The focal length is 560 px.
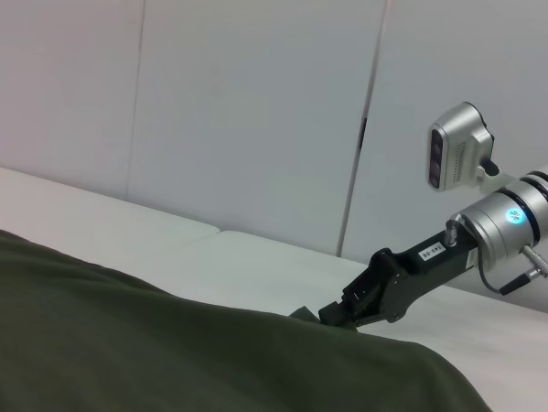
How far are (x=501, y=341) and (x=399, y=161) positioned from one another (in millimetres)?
284

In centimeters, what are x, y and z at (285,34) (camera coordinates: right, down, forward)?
(1.7, -24.9, 81.3)

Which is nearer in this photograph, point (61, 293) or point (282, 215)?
point (61, 293)

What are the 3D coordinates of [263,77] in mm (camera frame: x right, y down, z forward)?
(-16, -192, 835)

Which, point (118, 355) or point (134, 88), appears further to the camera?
point (134, 88)

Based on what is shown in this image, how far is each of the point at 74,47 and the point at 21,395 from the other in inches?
28.94

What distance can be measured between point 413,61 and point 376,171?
0.154 metres

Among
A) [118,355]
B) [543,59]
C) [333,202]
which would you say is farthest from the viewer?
[333,202]

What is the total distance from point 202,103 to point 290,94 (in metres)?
0.148

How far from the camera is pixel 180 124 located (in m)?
0.899

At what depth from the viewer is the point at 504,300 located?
740mm

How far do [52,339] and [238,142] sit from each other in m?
0.491

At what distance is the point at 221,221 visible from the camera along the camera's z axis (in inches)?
35.19

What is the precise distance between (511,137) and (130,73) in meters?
0.589

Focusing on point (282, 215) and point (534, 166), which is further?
point (282, 215)

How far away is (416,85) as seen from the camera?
0.757 meters

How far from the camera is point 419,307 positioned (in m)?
0.655

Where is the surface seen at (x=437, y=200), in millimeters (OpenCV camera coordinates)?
(224, -8, 769)

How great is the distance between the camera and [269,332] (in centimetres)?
44.5

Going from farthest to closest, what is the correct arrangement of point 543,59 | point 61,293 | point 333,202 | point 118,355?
point 333,202 > point 543,59 > point 61,293 > point 118,355

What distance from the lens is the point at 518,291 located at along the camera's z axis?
29.07 inches

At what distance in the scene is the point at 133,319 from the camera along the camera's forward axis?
1.603 ft

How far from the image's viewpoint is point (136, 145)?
3.072ft
